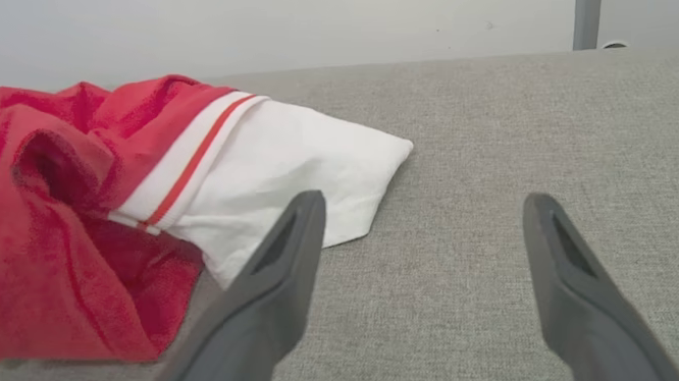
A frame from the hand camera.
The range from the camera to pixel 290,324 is 3.6 in.
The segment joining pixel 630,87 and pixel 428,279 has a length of 8.2 in.
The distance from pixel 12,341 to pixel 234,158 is 4.1 in.
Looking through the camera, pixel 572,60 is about 14.1 in away.
